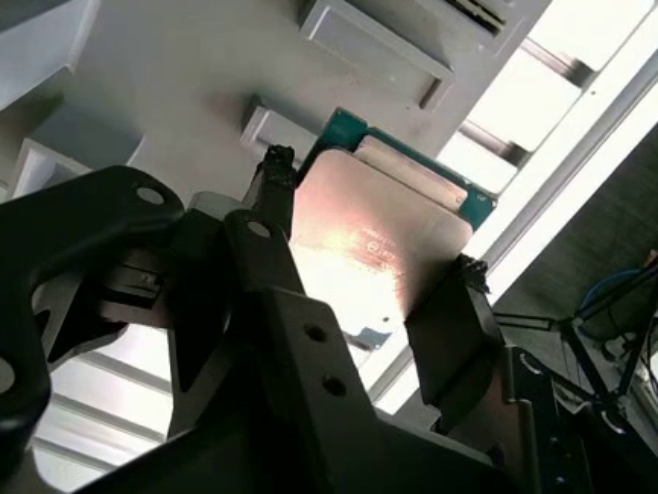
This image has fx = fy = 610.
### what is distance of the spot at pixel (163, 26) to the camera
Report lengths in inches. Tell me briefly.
Looks like 8.9 inches.

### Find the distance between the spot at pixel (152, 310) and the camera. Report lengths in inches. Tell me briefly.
About 4.1 inches.

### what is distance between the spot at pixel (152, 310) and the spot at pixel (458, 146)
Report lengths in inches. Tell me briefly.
Best guess: 7.3 inches.

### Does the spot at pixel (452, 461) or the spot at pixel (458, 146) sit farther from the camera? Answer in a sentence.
The spot at pixel (458, 146) is further away.

